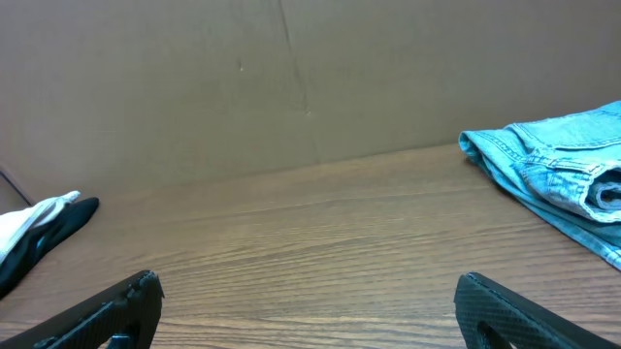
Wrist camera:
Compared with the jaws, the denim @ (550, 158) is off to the right.
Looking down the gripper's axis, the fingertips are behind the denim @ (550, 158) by 24.4 cm.
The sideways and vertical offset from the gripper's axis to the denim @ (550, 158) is 26.2 cm to the right and 5.5 cm down.
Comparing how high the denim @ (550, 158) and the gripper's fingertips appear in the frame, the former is higher.
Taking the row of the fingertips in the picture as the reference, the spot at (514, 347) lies below it.
